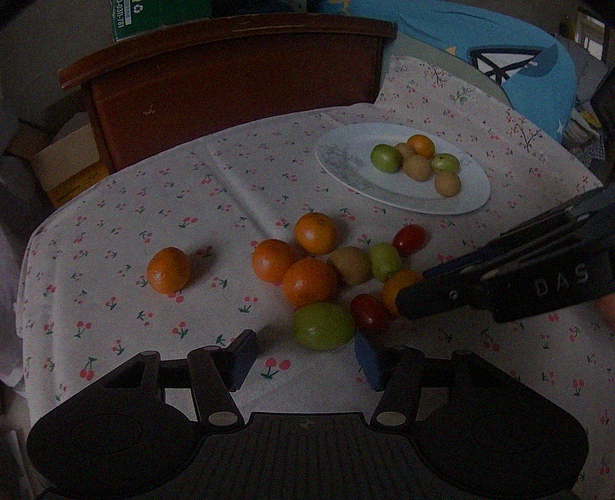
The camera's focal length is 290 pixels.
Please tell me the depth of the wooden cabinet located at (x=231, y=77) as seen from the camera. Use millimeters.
299
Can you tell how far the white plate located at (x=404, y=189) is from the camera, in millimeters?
267
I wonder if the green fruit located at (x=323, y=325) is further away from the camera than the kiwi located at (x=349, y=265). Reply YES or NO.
NO
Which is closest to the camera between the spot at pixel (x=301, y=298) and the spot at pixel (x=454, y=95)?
spot at pixel (x=301, y=298)
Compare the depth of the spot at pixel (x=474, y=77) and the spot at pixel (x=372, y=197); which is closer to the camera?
spot at pixel (x=372, y=197)
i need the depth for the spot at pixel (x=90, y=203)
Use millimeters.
261
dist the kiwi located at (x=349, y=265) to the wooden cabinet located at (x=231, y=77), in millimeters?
294
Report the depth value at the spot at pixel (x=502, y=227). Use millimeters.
240
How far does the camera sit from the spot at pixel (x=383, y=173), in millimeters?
285
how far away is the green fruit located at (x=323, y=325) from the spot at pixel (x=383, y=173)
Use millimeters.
199
